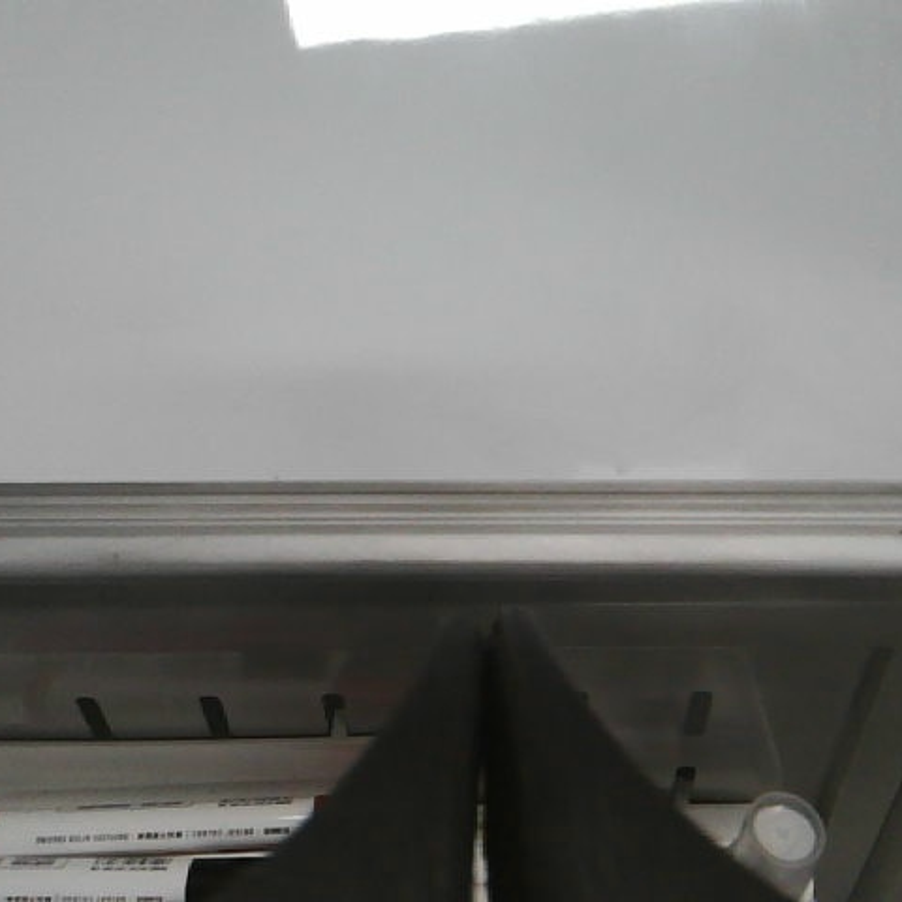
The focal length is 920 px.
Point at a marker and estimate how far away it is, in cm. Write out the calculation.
Location: (228, 822)
Opposite edges: (142, 799), (145, 853)
Size in pixels = √((145 - 142)² + (853 - 799)²) = 54 px
Real size ≈ 1.8 cm
Depth = focal length × real size / size in pixels = 920 × 1.8 / 54 = 30.7 cm
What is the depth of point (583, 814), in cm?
6.7
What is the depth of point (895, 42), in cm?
20.9
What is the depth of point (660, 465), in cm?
20.3
